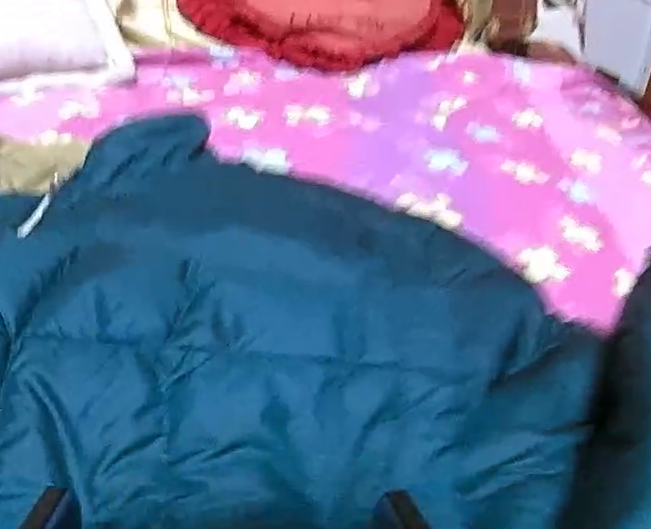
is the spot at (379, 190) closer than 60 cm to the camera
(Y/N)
Y

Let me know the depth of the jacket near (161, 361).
approximately 16.8 cm

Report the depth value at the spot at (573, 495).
approximately 13.6 cm

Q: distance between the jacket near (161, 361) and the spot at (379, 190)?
approximately 23.8 cm

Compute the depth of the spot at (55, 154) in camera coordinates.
approximately 32.4 cm

